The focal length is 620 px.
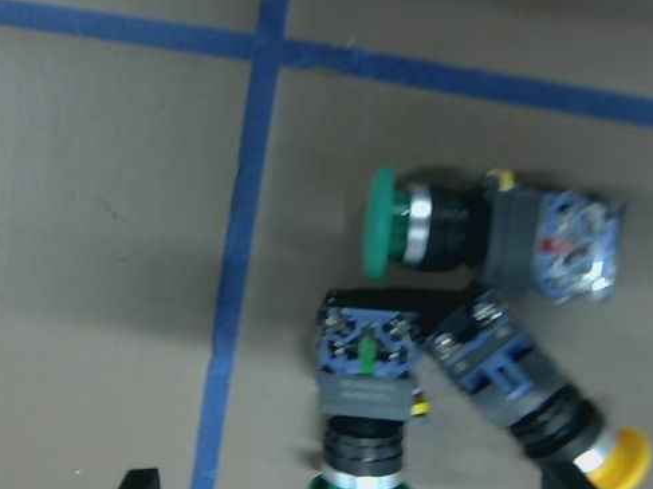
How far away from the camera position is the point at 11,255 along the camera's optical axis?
0.780ft

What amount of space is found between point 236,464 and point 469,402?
9.5 centimetres

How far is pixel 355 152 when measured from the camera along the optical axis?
8.75 inches

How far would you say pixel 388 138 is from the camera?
0.723 ft

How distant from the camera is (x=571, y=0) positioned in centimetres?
21.1

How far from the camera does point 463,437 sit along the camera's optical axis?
236 mm

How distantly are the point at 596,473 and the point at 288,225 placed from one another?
13.8 cm

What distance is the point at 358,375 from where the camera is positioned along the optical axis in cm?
22.1

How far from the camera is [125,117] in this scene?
0.226m

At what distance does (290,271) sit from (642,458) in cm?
14.0

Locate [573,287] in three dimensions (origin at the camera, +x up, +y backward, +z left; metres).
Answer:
(-0.015, -0.213, -0.083)

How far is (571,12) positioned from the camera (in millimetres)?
212

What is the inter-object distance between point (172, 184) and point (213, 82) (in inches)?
1.57

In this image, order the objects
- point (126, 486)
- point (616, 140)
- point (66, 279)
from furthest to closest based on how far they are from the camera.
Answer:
point (66, 279) → point (616, 140) → point (126, 486)

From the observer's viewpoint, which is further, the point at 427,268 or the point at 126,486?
the point at 427,268

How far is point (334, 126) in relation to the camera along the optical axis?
22.1 centimetres

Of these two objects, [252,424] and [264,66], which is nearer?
[264,66]

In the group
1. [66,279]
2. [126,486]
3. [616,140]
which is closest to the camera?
[126,486]

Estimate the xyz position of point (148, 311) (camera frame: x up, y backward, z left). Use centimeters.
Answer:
(-2.6, -23.7, 6.9)

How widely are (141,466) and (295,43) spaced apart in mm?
176

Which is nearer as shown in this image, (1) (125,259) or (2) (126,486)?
(2) (126,486)

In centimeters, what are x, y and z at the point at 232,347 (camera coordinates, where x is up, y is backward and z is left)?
(-4.0, -23.9, 3.6)

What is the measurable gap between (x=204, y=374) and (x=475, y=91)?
14.5cm
